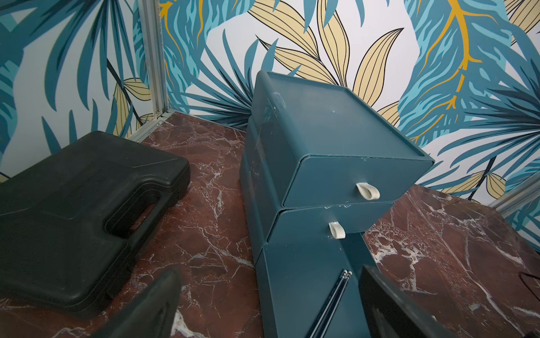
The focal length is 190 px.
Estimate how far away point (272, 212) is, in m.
0.230
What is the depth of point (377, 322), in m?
0.081
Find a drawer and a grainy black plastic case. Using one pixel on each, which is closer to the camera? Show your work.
Drawer: pixel (336, 131), depth ≈ 21.8 cm
Grainy black plastic case: pixel (73, 204), depth ≈ 24.5 cm
Compare the depths: 21.8 < 24.5
Answer: drawer
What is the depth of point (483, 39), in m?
0.429
